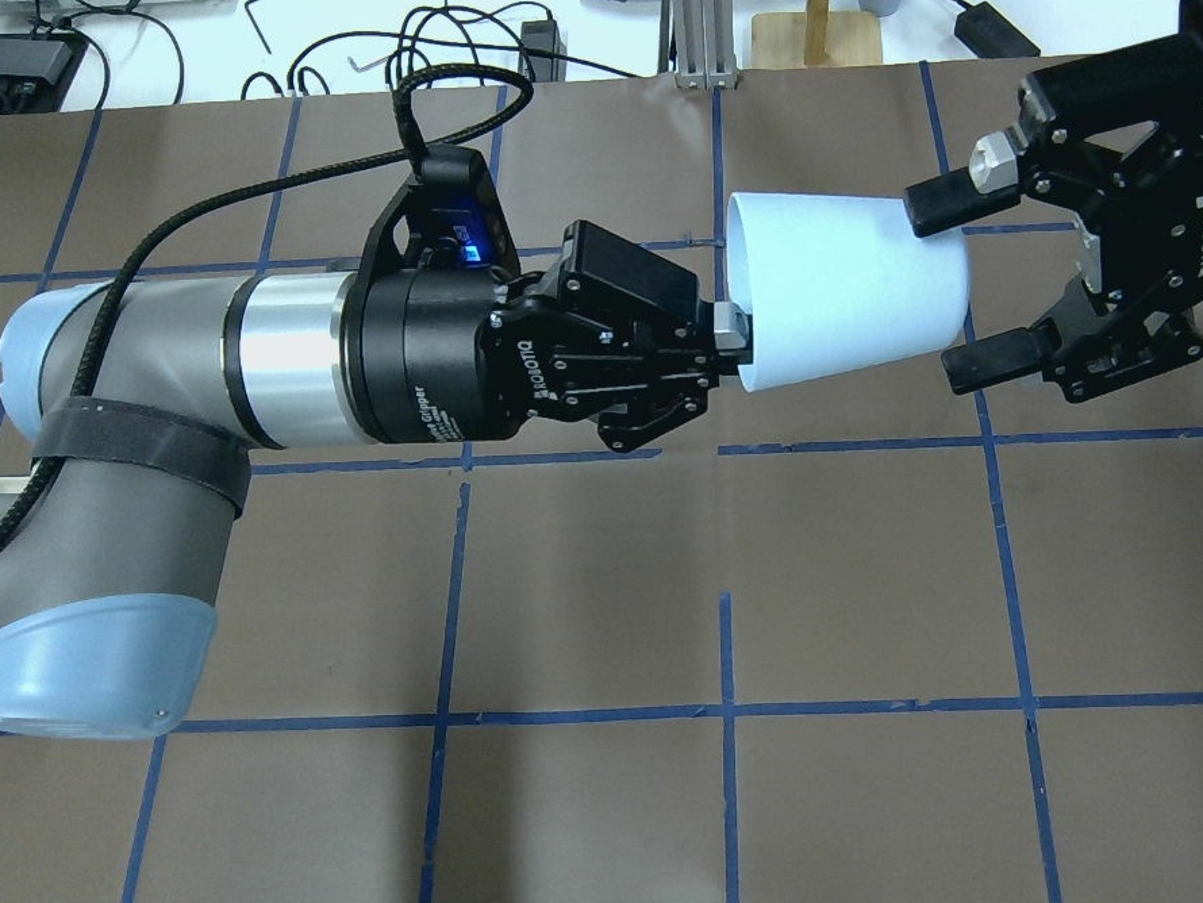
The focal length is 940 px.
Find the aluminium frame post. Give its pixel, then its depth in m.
(704, 10), 0.970 m
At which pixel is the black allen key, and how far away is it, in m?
(252, 18), 1.279 m
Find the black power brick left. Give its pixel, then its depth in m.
(12, 58), 1.230 m
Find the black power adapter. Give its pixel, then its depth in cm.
(988, 34), 115.4 cm
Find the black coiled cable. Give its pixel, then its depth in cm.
(429, 26), 122.9 cm
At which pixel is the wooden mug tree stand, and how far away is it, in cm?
(819, 35), 116.1 cm
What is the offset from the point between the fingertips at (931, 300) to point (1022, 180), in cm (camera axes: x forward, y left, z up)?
-5.3, -1.8, 3.2
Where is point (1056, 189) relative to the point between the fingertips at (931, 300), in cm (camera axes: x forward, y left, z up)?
-5.3, -3.0, 2.9
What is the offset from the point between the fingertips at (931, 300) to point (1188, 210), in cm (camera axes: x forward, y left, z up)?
-4.2, -8.1, 2.5
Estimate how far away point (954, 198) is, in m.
0.331
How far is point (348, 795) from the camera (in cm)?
77.3
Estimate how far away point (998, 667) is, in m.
0.792
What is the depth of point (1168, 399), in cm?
87.9
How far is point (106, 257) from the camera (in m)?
1.019
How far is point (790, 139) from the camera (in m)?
1.035
